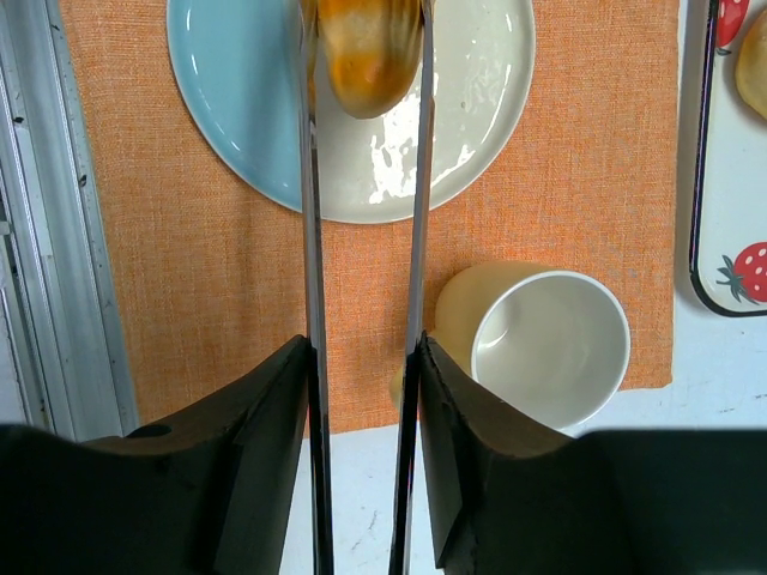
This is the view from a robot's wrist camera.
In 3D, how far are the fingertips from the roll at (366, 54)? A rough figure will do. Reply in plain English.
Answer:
12 centimeters from the fingertips.
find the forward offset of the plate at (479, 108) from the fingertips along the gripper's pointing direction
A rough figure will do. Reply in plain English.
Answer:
19 centimeters.
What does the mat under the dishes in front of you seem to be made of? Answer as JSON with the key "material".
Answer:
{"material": "woven fabric"}
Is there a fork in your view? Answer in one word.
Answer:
No
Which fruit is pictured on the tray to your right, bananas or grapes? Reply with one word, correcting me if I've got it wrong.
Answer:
Strawberries
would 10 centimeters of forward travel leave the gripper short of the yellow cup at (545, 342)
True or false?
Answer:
false
